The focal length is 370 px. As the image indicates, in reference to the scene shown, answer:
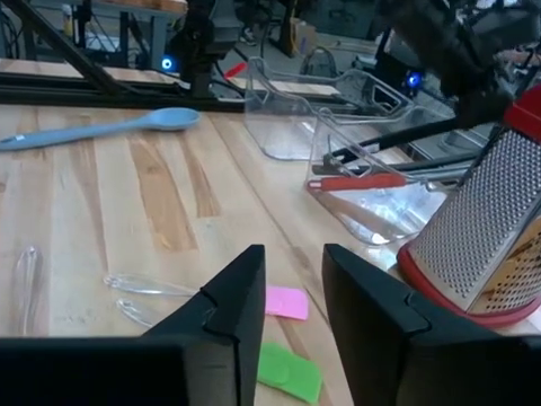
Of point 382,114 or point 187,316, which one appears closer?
point 187,316

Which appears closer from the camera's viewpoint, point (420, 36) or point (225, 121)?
point (420, 36)

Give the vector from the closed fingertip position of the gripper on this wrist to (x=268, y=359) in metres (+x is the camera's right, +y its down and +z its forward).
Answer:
(-0.011, 0.105, 0.180)

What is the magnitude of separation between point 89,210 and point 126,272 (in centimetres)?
9.7

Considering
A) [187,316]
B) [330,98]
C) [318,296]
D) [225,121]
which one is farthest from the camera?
[330,98]

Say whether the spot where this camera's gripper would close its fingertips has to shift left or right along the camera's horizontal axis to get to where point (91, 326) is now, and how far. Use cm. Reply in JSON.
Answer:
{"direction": "left", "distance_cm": 14.7}

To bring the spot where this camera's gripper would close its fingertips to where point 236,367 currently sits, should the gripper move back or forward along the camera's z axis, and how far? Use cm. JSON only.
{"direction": "back", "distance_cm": 5.0}

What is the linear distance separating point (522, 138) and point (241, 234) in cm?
27.6

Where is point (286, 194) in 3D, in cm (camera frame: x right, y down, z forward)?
(2.2, -1.1, 49.3)

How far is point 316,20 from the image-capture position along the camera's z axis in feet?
14.37

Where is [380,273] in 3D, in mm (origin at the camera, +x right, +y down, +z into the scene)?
(25, 16, 85)

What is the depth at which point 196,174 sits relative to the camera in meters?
0.48

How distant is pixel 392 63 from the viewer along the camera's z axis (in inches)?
133.29

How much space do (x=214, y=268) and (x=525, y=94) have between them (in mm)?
308

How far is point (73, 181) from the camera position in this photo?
0.41 m

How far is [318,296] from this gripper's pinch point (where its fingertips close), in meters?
0.26

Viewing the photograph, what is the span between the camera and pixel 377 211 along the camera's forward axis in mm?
509

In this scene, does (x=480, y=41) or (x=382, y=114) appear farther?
(x=382, y=114)

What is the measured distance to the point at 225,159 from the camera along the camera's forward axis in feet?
1.74

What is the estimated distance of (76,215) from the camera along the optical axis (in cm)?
37.1

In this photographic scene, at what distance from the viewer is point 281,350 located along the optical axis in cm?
29.8

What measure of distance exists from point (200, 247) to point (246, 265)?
295mm

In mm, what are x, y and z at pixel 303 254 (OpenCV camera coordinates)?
(36, 56, 404)

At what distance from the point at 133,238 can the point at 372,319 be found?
332 mm

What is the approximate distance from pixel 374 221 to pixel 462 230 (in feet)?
0.48

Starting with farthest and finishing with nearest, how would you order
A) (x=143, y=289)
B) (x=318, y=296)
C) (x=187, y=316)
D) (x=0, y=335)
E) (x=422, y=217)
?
(x=422, y=217)
(x=318, y=296)
(x=143, y=289)
(x=0, y=335)
(x=187, y=316)

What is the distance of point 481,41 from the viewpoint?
15.69 inches
